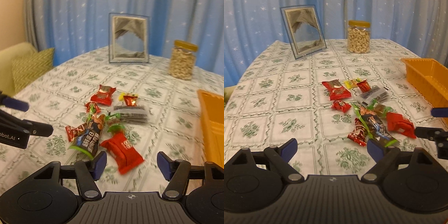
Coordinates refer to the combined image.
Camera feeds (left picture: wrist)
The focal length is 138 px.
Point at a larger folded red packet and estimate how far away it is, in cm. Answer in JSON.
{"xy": [123, 150], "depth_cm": 19.8}
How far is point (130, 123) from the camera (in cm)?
27.5
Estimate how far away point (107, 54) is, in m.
0.632
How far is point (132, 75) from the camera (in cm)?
45.1
